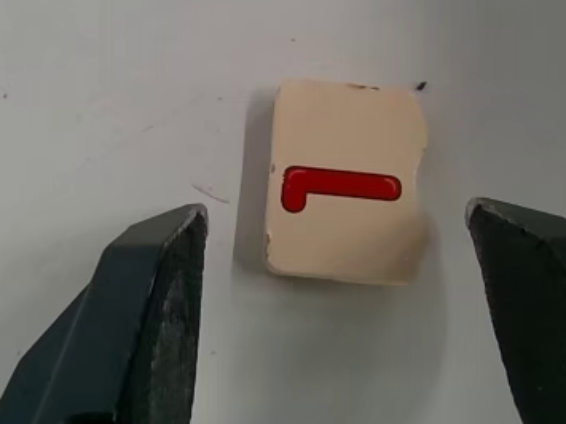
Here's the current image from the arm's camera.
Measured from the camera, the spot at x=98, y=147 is 11cm away.
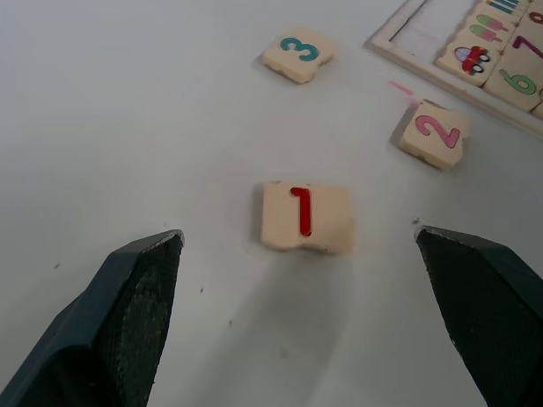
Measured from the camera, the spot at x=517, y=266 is 7cm away.
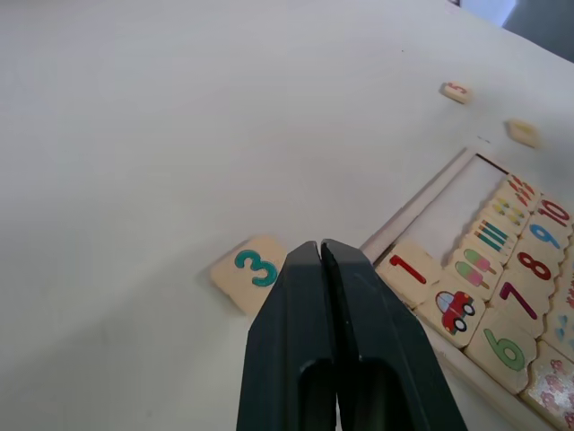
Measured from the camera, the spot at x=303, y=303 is 7cm away.
